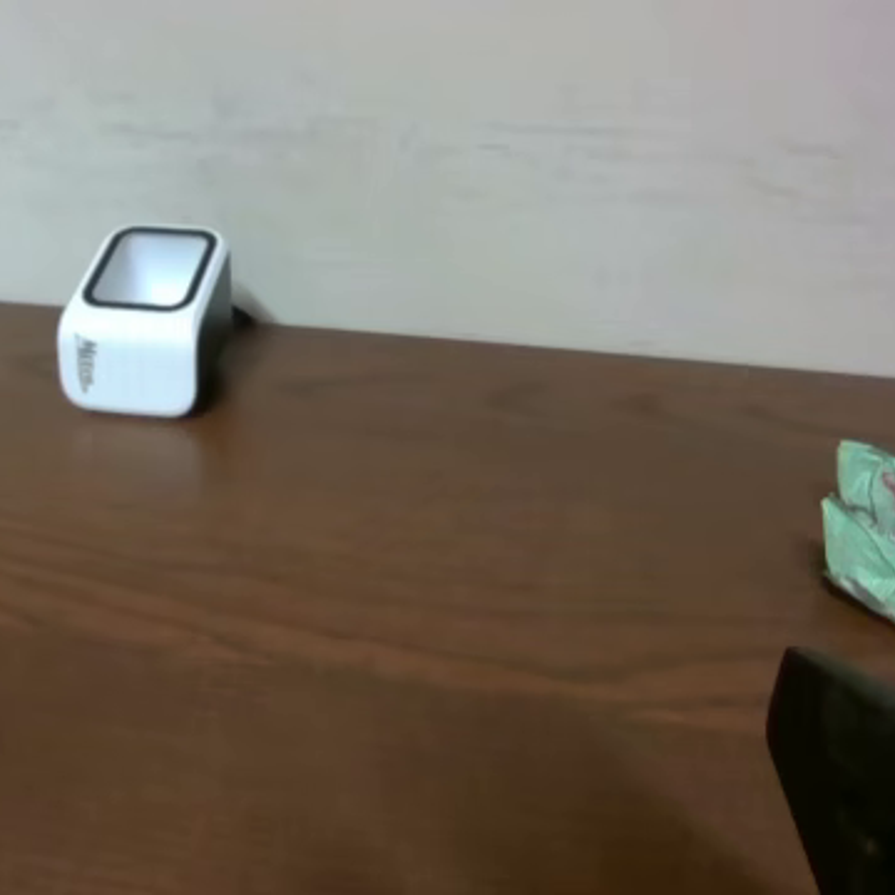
How far does the TCP still need to travel forward to reach the level of the pale green packet? approx. 25.9 cm
The pale green packet is on the left or the right of the end effector? right
